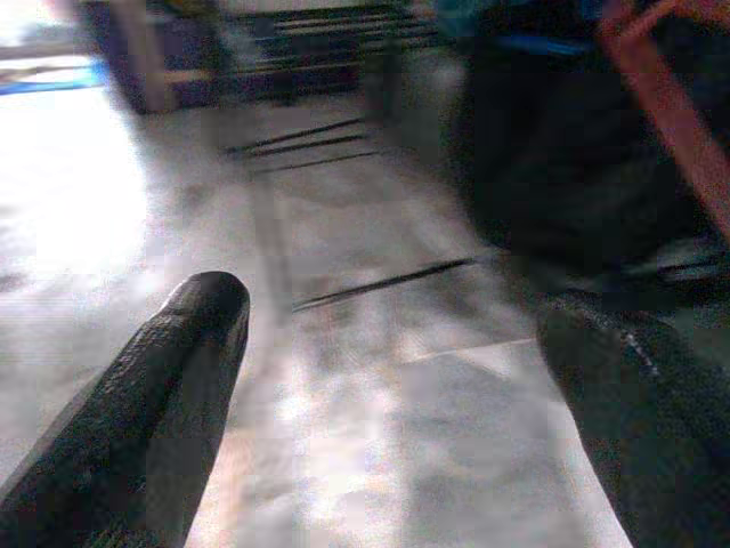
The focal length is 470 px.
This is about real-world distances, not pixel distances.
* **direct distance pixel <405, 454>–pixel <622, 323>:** 87 centimeters.
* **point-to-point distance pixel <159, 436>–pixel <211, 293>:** 3 centimeters.
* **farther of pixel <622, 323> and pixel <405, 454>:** Pixel <405, 454>.
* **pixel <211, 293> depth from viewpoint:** 9 centimeters.
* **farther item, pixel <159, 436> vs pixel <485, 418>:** Pixel <485, 418>.
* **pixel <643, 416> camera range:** 7 centimeters.
